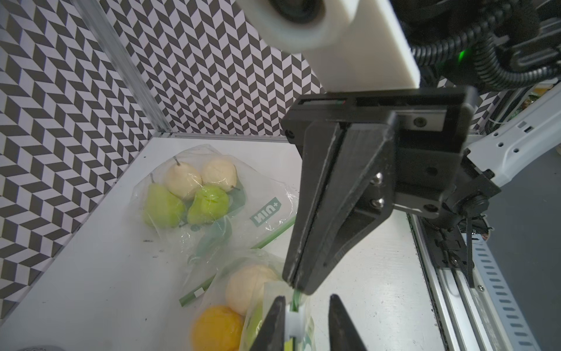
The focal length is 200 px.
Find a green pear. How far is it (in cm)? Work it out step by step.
Position in the image: (164, 207)
Edge pixels: (145, 202), (184, 211)
Size in the image = √((184 - 145)² + (211 - 202)²) = 40 px
True size ≈ 7.4 cm
Distance = focal length × true size / size in the image = 200 × 7.4 / 40 = 37.0 cm
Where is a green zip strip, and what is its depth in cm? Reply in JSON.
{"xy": [185, 300], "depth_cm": 33.2}
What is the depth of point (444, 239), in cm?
34.8
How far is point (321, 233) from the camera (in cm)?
9.0
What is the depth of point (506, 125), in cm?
27.5
